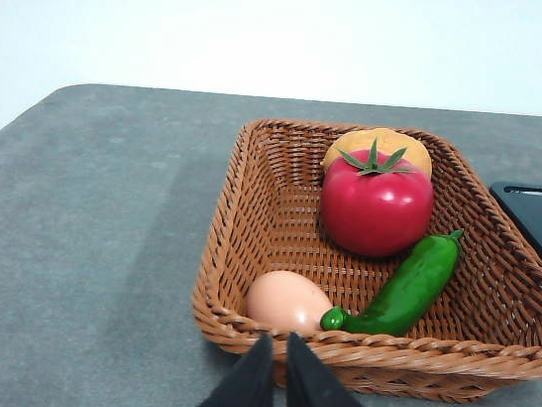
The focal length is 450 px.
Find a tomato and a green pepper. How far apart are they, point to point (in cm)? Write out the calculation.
Tomato: at (378, 205), depth: about 30.3 cm
Green pepper: at (407, 288), depth: about 27.6 cm
Offset in the image plane: about 5.4 cm
Depth offset = 30.3 - 27.6 = 2.7 cm
Distance = sqrt(offset in the image plane^2 + depth offset^2) = sqrt(5.4^2 + 2.7^2) = 6.0 cm
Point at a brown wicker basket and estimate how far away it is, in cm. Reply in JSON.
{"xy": [252, 198], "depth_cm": 33.9}
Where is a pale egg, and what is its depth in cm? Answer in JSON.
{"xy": [288, 302], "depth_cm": 24.1}
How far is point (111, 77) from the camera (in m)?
0.690
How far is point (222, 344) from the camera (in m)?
0.198
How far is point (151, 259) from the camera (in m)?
0.339
